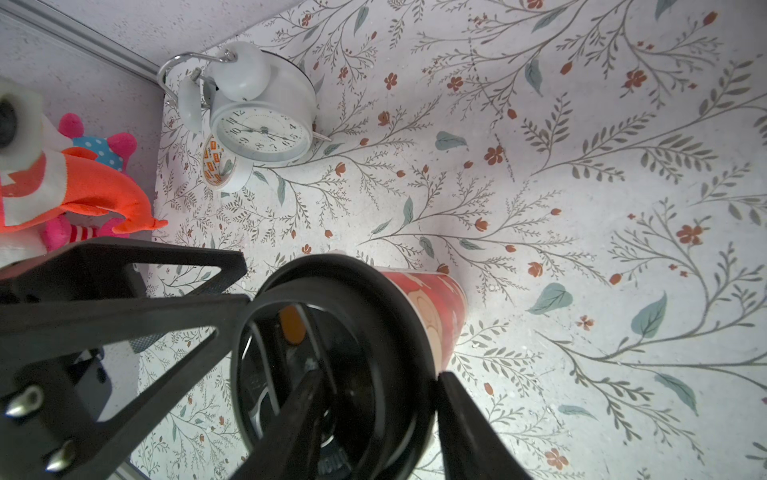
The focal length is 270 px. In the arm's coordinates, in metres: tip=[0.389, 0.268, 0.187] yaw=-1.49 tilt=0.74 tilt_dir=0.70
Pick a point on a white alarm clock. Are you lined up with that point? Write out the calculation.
White alarm clock: at (259, 97)
Spot straight below the gripper: (382, 387)
Error right in the picture ≈ -0.163 m
Error up in the picture ≈ 0.185 m
Picture right, in the arm's axes = (cos(yaw), sin(yaw)) = (cos(-1.49), sin(-1.49)) = (0.081, -0.997)
Picture up, in the arm's axes = (-sin(yaw), cos(yaw)) = (0.997, 0.081)
Move = error right × picture right + error up × picture up = -0.163 × (0.081, -0.997) + 0.185 × (0.997, 0.081) = (0.171, 0.177) m
Goal = tip + move = (0.389, 0.268) + (0.171, 0.177) = (0.560, 0.445) m
Distance to move = √(0.171² + 0.177²) = 0.246 m
Lined up (within 0.02 m)? 0.246 ≥ 0.02, so no
